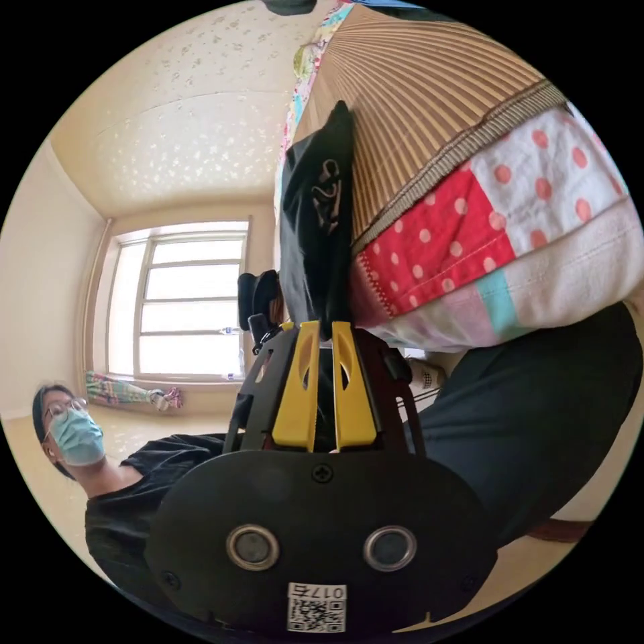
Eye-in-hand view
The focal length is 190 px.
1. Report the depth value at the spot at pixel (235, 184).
162.4 centimetres.
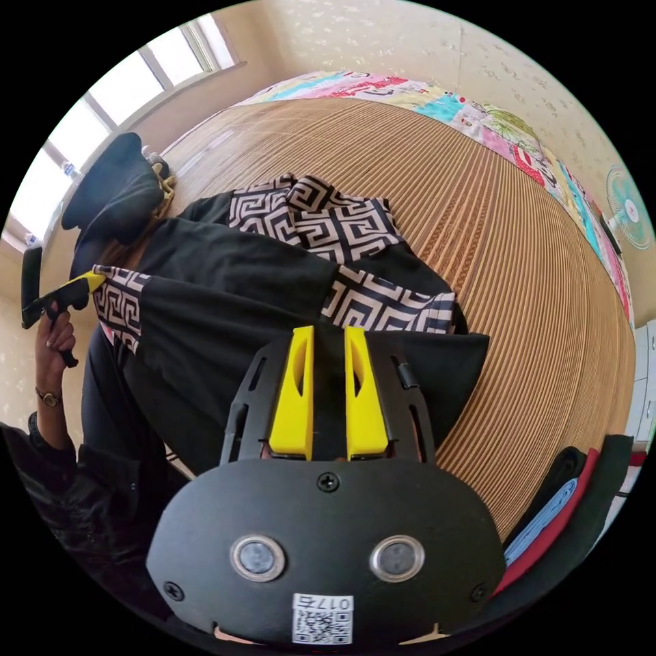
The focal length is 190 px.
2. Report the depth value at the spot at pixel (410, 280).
19.0 centimetres.
